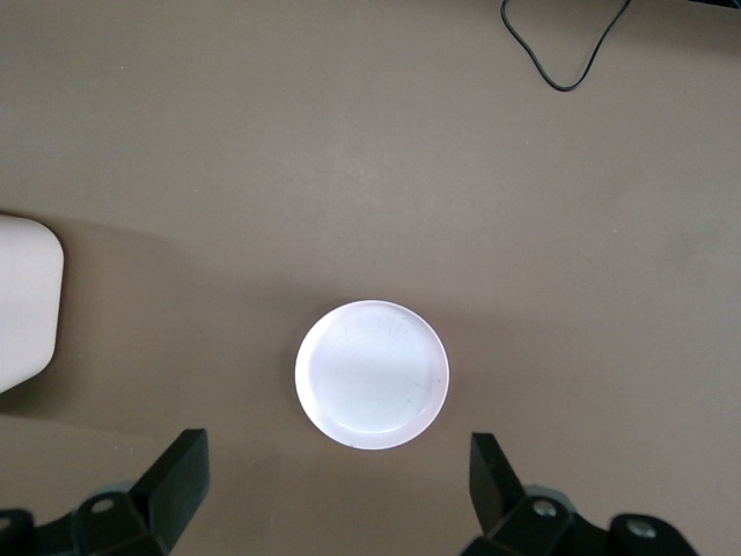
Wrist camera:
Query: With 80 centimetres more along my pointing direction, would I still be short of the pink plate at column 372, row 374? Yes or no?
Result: No.
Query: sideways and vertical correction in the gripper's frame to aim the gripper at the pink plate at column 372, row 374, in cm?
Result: Right: 1.3 centimetres, then down: 10.2 centimetres.
